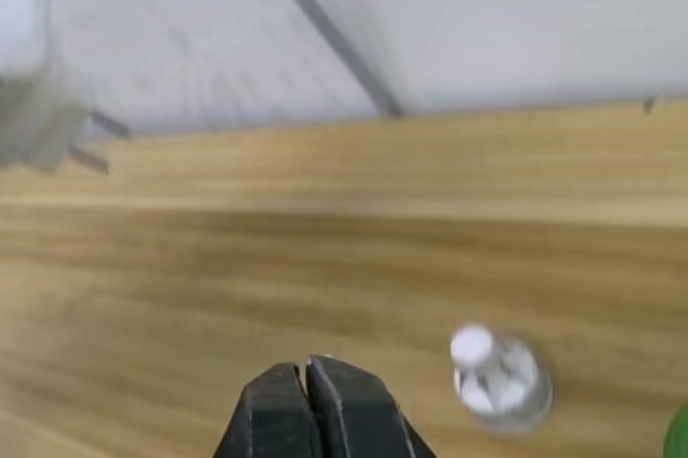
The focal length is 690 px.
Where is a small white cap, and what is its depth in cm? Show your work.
Pixel: (474, 343)
Opposite edges: (473, 325), (473, 369)
Apparent size = 369 - 325 = 44 px
Real size ≈ 1.3 cm
Distance = focal length * real size / apparent size = 690 * 1.3 / 44 = 20.4 cm
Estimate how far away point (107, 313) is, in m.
0.417
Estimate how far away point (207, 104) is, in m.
0.459
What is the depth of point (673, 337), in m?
0.233
